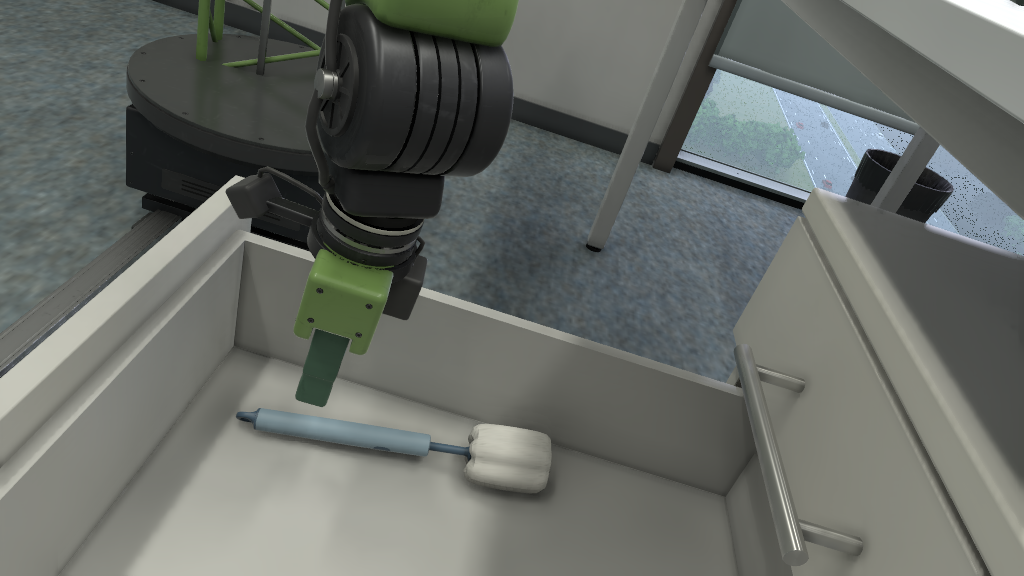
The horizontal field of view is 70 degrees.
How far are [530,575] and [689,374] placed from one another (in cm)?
20.8

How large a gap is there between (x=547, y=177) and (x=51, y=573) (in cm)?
163.9

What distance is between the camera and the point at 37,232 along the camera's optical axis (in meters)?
1.175

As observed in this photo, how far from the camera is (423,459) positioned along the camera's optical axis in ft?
1.973

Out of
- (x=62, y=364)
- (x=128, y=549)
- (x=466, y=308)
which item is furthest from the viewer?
(x=466, y=308)

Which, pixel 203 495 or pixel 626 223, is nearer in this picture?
pixel 203 495

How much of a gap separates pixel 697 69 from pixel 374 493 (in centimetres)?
183.3

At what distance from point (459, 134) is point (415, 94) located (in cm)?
3.5

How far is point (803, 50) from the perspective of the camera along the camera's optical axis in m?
2.009

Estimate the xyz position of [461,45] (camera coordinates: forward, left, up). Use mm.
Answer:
(388, 27, 130)

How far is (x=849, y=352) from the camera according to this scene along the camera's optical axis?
1.404ft

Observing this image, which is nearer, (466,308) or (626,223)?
(466,308)

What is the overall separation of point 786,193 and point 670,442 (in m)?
1.865

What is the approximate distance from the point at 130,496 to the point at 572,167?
1.701 metres

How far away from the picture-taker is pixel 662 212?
1.990 m

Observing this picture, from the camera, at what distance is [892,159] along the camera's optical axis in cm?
211.4

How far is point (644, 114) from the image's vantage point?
1502 millimetres

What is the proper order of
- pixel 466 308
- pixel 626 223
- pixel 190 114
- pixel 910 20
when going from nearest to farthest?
pixel 910 20, pixel 466 308, pixel 190 114, pixel 626 223

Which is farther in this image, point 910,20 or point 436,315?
point 436,315

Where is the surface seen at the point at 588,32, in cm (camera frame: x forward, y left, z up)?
(209.7, -22.1, 73.8)

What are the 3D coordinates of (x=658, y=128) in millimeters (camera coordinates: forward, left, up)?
(2217, -447, 487)

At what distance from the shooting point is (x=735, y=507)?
64.1 cm

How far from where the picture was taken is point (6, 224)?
3.837ft
